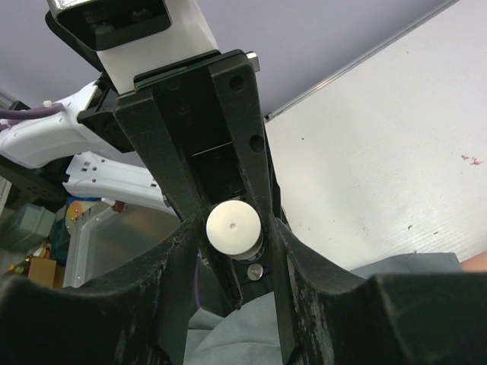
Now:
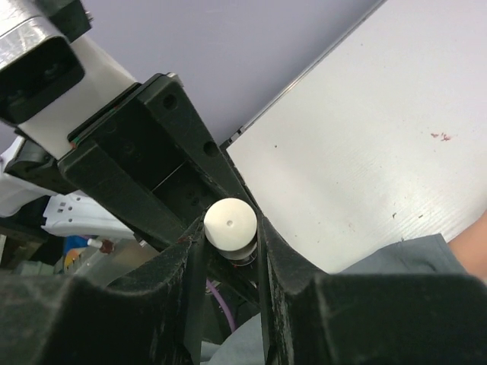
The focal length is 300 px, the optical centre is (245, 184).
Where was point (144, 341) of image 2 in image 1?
on the gripper
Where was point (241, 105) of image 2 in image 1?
[274, 91]
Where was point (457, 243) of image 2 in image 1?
[469, 265]
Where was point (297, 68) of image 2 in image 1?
[337, 64]
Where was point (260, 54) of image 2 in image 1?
[303, 44]
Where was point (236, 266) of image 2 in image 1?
moved
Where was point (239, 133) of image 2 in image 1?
[266, 119]
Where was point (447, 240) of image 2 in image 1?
[459, 260]
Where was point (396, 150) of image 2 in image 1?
[423, 164]
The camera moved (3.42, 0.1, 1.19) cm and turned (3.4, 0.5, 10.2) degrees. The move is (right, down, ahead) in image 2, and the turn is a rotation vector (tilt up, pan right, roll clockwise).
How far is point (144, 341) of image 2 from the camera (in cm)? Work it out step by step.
In image 1: it moves with the camera, so can't triangulate
Estimated depth ≈ 5.6 cm
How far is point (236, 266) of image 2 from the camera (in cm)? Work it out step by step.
In image 1: it moved, so can't triangulate
Estimated depth ≈ 16.4 cm
